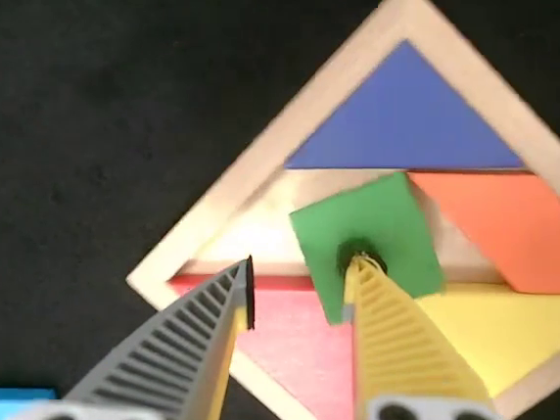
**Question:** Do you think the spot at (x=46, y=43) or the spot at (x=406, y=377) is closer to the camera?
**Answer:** The spot at (x=406, y=377).

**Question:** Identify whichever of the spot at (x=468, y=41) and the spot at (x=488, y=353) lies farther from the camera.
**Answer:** The spot at (x=488, y=353).

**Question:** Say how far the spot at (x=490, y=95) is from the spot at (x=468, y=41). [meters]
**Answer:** 0.015 m.

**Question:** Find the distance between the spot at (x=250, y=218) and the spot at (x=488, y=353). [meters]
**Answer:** 0.081 m.

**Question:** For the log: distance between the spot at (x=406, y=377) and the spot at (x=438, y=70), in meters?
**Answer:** 0.075 m.

